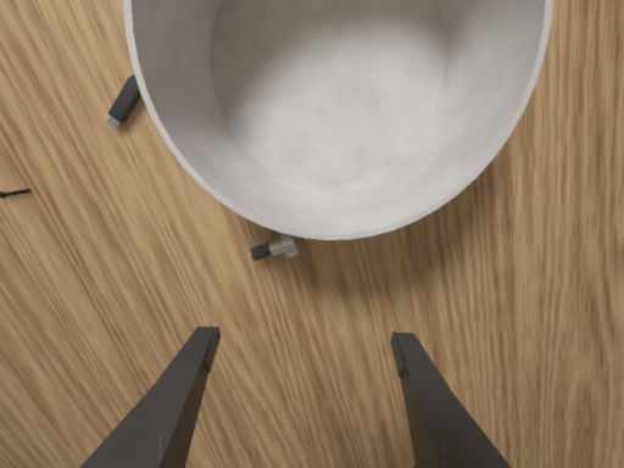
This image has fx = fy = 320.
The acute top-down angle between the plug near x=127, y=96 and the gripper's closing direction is 53 deg.
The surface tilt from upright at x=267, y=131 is 90 deg.
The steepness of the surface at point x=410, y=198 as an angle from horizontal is 86 deg.
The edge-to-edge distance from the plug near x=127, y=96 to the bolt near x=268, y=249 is 13cm.
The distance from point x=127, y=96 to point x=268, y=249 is 14cm.
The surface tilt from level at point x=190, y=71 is 79 deg.
